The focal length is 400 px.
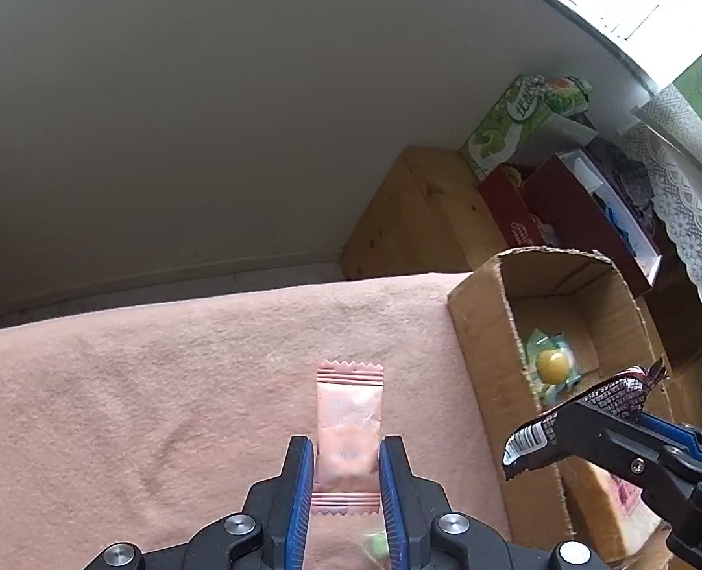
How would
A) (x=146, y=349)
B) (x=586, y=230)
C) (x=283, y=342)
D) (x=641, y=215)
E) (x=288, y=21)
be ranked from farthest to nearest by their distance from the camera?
(x=641, y=215) > (x=586, y=230) > (x=288, y=21) > (x=283, y=342) > (x=146, y=349)

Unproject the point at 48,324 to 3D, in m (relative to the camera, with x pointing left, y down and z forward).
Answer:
(0.176, 0.016, 0.184)

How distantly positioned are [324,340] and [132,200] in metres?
0.59

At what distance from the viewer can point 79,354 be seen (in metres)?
0.18

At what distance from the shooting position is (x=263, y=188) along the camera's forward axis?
76.9cm

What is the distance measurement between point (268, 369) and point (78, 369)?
0.11 metres

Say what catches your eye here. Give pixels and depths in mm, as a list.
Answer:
- pink candy sachet (349, 427): 118 mm
- wooden cabinet (419, 205): 785 mm
- green tissue box (516, 122): 705 mm
- pink cloth (94, 447): 161 mm

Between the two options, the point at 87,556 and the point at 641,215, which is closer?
the point at 87,556

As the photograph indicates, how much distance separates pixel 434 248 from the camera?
2.481 feet

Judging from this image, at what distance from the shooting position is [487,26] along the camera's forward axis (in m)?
0.54

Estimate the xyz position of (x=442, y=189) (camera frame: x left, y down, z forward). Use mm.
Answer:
(-180, -193, 763)

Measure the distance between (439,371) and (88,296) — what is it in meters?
0.90

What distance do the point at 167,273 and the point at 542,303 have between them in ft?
2.71

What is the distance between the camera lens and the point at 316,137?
2.285 feet

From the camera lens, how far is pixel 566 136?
700 mm

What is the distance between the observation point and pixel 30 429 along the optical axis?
149 millimetres

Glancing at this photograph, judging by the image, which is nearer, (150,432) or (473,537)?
(473,537)

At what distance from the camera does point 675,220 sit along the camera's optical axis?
814 millimetres
